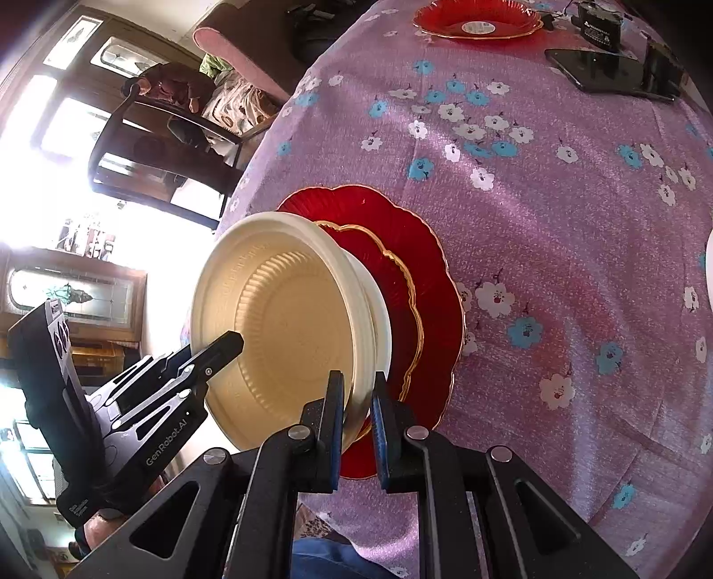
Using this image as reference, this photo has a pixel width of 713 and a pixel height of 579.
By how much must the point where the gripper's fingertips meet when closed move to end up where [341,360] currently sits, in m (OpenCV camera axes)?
(-0.008, -0.003, 0.037)

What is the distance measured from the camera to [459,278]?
0.173 meters

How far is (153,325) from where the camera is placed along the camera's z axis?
79.46 inches

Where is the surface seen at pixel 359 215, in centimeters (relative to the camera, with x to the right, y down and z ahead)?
(0.5, -6.1, 17.4)

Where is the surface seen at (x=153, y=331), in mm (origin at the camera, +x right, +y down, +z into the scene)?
(-1813, 220, 2015)

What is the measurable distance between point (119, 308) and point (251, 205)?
111.53 inches

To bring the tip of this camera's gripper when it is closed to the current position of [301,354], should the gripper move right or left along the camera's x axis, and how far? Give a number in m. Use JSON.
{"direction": "left", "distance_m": 0.035}

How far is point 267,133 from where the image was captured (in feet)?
0.963

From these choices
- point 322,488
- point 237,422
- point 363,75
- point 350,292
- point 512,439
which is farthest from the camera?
point 363,75

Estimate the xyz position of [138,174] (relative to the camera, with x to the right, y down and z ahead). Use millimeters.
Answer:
(-2161, -1336, 1888)

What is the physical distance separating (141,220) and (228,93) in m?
2.237

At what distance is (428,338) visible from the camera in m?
0.148

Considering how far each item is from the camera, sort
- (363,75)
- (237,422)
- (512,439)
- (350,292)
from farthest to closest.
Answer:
(363,75)
(237,422)
(512,439)
(350,292)

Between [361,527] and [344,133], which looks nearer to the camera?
[361,527]

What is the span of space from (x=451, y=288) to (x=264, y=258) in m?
0.118

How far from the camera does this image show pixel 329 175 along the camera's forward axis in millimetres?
236

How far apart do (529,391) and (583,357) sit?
4.3 cm

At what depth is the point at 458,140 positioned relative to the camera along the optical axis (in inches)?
7.01

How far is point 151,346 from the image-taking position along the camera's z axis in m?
2.032

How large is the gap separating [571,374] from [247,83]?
5.930 ft

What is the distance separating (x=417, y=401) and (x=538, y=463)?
101 millimetres

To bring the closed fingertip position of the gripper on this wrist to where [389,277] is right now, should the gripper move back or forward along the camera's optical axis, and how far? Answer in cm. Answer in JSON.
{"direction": "forward", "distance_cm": 3.9}

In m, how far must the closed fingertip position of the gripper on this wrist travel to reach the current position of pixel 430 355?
0.046

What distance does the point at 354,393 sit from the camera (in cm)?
11.1

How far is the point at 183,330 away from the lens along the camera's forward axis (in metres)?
0.321

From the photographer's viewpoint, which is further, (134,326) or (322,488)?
(134,326)

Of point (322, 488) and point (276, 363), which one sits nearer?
point (322, 488)
